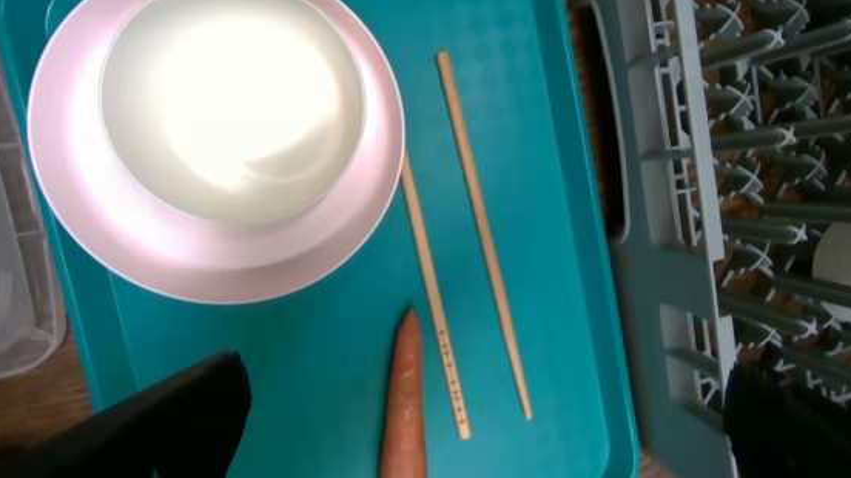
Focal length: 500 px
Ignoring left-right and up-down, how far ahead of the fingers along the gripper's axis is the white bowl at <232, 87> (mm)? 210 millimeters.
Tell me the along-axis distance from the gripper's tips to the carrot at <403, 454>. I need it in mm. 125 millimeters.
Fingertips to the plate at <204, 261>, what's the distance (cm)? 24.3 centimeters.
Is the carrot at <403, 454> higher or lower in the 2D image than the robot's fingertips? Lower.
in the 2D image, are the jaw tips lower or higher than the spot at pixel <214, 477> Higher.
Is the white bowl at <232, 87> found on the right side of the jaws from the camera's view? No.
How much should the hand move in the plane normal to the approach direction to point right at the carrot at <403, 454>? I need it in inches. Left: 1.9 inches and down: 7.3 inches.
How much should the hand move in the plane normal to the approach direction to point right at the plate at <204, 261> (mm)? Left: 159 millimeters and down: 81 millimeters.
